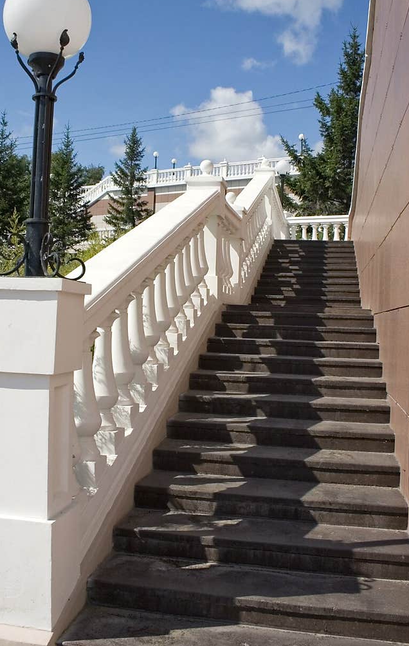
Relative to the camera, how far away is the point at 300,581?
9.22 feet

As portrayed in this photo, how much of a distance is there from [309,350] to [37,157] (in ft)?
10.4

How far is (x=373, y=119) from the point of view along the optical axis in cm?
623

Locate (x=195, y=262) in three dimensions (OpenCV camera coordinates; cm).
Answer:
(-8, -53, 518)

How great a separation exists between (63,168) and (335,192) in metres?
20.6

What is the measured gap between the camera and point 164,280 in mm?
4148

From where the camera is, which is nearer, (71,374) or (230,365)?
(71,374)

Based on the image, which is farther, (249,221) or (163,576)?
(249,221)

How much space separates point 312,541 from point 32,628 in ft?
4.53

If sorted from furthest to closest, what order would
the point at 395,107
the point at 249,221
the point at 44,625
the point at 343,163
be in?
the point at 343,163 → the point at 249,221 → the point at 395,107 → the point at 44,625

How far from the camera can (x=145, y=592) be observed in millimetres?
2708

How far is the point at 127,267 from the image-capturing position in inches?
127

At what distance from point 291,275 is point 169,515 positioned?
5738mm

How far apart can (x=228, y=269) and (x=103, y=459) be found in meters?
3.67

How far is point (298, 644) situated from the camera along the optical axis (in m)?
2.48

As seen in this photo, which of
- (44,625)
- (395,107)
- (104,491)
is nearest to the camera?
(44,625)

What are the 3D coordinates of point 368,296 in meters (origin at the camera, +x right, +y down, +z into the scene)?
(1.69, -0.27, 6.22)

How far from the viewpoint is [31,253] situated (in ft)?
8.19

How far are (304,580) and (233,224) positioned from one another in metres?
4.31

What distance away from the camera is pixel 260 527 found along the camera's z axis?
3.16 meters

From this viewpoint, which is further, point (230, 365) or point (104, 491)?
point (230, 365)

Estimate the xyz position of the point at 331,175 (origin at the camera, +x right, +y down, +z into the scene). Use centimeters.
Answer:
(541, -631, 2562)

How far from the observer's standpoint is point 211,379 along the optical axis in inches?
185
